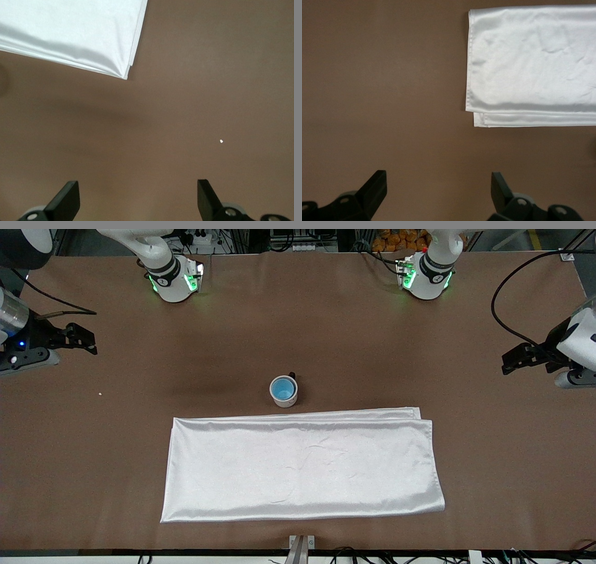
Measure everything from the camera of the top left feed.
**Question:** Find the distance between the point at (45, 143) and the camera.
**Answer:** about 58.3 cm

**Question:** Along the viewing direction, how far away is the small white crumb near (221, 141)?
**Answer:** about 56.7 cm

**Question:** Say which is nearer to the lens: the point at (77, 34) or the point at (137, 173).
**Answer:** the point at (77, 34)

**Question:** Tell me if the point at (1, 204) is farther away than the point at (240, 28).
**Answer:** yes

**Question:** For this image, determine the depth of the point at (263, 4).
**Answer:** about 49.0 cm

